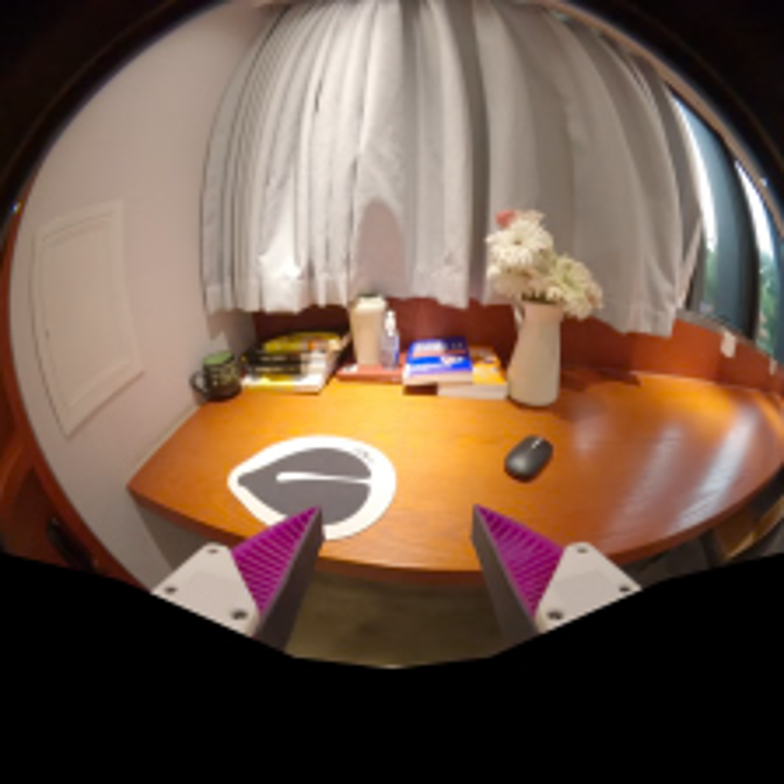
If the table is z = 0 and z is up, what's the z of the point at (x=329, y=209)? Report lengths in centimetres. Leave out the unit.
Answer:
39.4
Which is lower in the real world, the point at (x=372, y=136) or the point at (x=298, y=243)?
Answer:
point at (x=298, y=243)
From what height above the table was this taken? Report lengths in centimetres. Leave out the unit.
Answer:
33.2
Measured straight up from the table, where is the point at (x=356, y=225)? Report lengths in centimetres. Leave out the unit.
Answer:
35.6
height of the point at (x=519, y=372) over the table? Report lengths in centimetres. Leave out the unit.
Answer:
6.3
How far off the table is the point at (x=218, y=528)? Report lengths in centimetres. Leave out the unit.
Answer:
0.0
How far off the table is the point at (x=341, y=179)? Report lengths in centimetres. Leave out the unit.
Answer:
45.9
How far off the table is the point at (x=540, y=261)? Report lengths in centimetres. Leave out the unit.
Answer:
29.9
